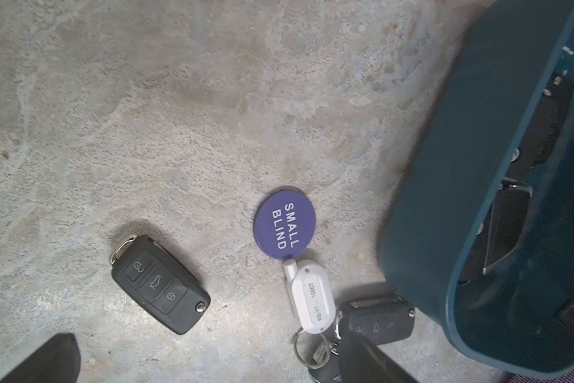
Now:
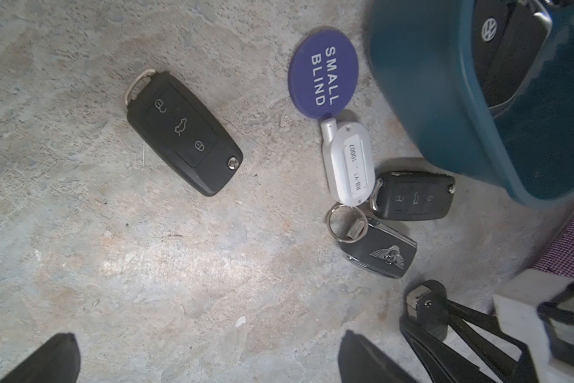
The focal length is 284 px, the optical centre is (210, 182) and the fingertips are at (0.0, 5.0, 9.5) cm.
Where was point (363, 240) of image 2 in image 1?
[326, 366]
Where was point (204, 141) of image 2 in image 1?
[175, 292]
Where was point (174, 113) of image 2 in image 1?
[150, 272]
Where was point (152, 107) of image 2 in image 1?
[131, 268]
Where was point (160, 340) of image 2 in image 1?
out of view
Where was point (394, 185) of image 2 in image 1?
[354, 318]
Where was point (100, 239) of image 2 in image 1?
[85, 365]
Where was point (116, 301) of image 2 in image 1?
out of view
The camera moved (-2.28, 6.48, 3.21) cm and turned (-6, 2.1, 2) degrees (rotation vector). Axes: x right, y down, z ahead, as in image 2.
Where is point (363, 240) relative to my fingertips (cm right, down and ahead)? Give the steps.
Match in image 1: (326, 366)
Lens distortion: small, but non-square pixels can throw off triangulation
Depth by eye ≈ 19.7 cm
Right of the camera ≈ 10.7 cm
Down from the camera ≈ 3.8 cm
From the fingertips = (right, down, depth) − fingertips = (10.7, 3.8, 19.7) − (0.0, 5.0, 9.5) = (10.7, -1.2, 10.2) cm
Between the fingers? no
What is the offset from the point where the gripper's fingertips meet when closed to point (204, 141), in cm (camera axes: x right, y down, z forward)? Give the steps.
Match in image 1: (175, 292)
Lens distortion: small, but non-square pixels can throw off triangulation
Depth by eye ≈ 14.6 cm
Right of the camera ≈ -0.3 cm
Down from the camera ≈ -1.9 cm
From the fingertips = (right, down, depth) − fingertips = (-0.3, -1.9, 14.6) − (0.0, 5.0, 9.5) = (-0.3, -6.9, 5.1) cm
Between the fingers? no
